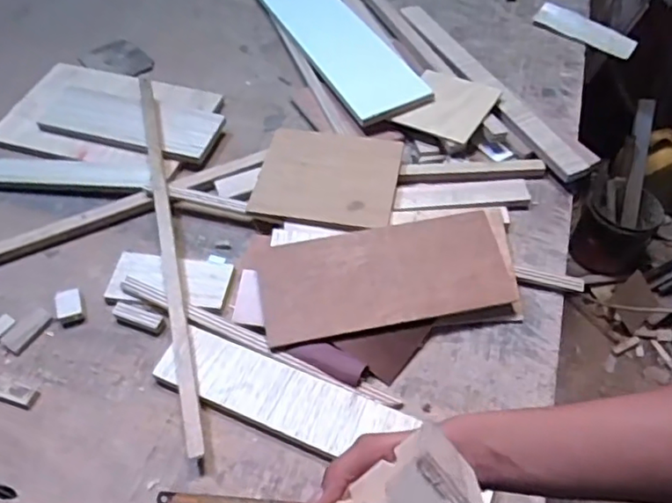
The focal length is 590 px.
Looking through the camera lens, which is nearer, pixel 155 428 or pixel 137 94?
pixel 155 428

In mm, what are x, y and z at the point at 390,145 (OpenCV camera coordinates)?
(84, -165, 920)

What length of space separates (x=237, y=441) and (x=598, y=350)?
1257mm

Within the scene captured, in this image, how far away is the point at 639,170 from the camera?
1.646 meters

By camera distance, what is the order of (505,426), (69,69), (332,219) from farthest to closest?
(69,69) → (332,219) → (505,426)

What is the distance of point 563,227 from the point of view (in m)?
0.857

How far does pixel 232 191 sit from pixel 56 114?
37.8cm

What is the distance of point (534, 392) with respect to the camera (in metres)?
0.695

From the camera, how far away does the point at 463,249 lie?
76.4 cm

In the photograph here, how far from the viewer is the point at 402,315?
725 mm

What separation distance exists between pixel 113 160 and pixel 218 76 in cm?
28.9

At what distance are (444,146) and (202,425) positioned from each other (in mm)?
557

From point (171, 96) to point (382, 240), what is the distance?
1.696 ft

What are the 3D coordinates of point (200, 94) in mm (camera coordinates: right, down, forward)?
(-243, -282, 1061)

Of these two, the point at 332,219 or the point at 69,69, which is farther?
the point at 69,69

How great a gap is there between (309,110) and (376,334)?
477mm

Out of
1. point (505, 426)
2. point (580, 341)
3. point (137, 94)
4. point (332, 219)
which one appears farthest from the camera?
point (580, 341)

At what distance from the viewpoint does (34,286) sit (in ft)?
2.644

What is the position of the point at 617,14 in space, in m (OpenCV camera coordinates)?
(0.698, -0.588, 1.464)

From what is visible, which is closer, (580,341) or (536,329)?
(536,329)

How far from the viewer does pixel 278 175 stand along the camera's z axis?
0.871 meters

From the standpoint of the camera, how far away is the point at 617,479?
41.0 centimetres

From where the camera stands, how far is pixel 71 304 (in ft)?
2.509
